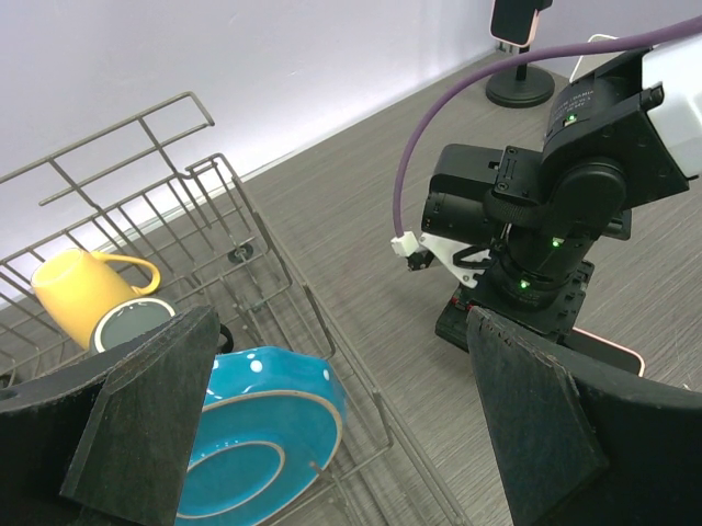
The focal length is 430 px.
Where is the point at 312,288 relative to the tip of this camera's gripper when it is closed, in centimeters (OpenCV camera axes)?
(-2.9, 0.1, 20.5)

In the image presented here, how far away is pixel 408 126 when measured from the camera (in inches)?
28.70

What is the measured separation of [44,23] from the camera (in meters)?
0.501

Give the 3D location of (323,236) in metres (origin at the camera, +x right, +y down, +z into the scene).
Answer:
(-0.040, -0.041, 0.602)

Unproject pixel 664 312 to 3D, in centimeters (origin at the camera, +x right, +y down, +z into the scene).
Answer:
(33.0, 5.0, 45.0)

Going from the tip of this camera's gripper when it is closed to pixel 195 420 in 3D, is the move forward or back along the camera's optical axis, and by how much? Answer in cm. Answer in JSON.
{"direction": "back", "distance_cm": 2.1}

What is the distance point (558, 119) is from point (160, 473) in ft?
0.849

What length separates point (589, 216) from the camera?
0.243 m

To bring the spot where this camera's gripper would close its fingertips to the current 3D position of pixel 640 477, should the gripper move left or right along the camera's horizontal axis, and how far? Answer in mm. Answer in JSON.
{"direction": "right", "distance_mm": 47}

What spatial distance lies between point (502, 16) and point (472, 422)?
570mm

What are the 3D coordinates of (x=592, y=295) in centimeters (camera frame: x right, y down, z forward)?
(26.9, 3.3, 47.7)

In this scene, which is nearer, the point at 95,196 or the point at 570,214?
the point at 570,214

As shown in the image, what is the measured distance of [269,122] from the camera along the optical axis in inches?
28.59

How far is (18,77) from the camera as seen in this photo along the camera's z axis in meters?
0.518

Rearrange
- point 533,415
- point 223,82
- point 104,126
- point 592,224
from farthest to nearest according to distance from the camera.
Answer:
point 223,82 > point 104,126 > point 592,224 > point 533,415

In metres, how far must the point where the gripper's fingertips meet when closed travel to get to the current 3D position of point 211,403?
0.129

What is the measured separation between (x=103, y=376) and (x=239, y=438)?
0.676 feet

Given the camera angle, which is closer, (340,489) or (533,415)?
(533,415)

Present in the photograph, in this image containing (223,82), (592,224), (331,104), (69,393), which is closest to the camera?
(69,393)

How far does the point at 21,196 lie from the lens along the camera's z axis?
1.965ft

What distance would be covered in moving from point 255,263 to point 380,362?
231 mm

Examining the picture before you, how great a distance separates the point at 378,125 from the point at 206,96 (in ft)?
0.932

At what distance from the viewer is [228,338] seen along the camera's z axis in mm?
467

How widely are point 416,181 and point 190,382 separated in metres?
0.560

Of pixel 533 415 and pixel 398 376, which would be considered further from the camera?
pixel 398 376

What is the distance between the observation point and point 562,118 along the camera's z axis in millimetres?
246

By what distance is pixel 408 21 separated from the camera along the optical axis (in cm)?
74.7
